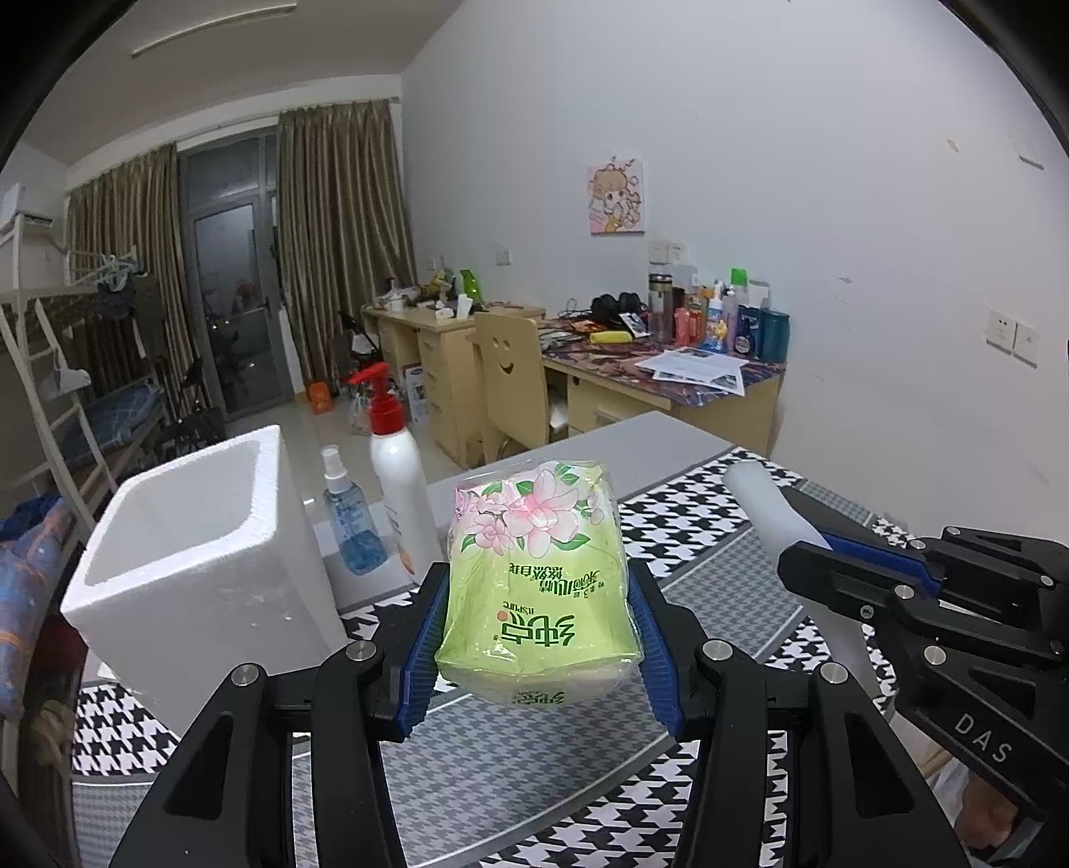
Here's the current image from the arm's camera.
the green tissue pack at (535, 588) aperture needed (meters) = 0.051
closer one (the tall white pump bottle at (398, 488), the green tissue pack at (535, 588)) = green tissue pack
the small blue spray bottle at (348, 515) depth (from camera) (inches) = 13.9
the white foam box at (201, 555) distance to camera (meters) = 0.154
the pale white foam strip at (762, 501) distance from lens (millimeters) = 136
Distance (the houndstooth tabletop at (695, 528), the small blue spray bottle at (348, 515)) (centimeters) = 35.2
